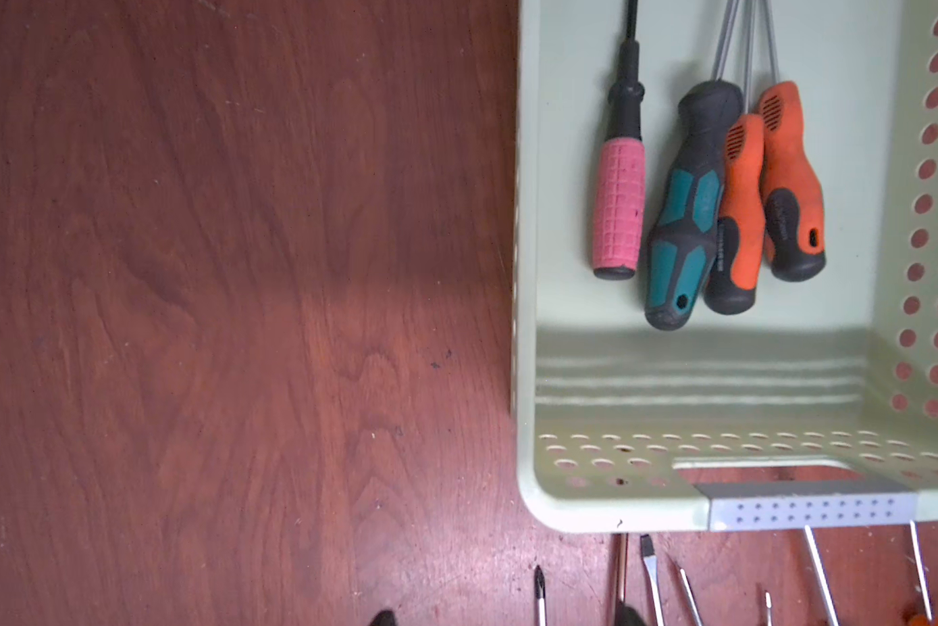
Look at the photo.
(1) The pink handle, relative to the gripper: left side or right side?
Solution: right
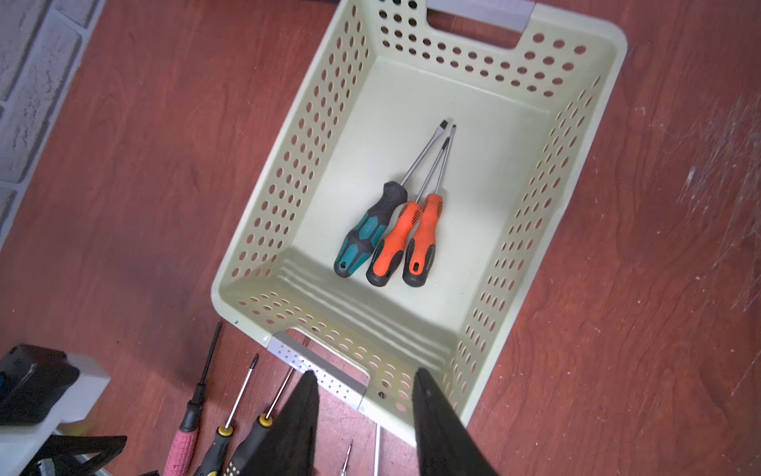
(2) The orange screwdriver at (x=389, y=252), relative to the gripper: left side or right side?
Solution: right
